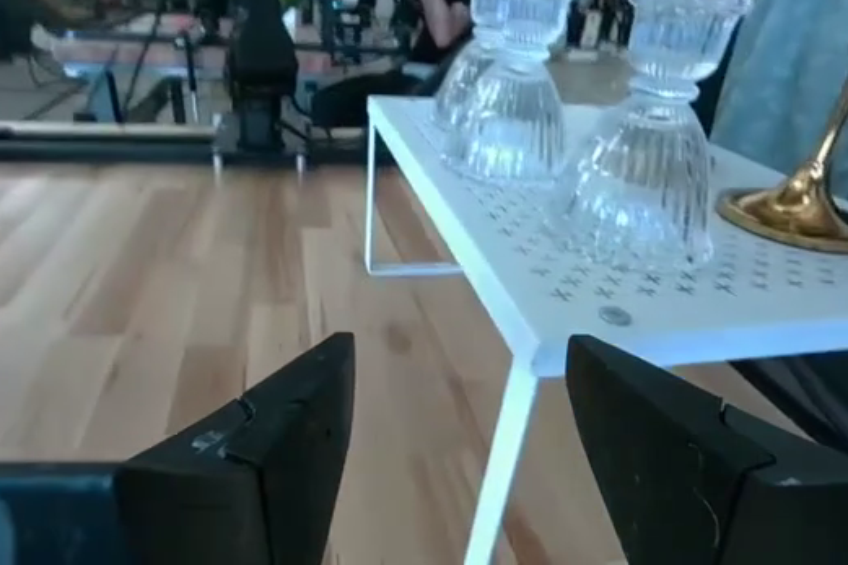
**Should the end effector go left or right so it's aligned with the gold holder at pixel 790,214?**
Right.

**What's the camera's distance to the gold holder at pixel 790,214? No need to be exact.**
~23cm.

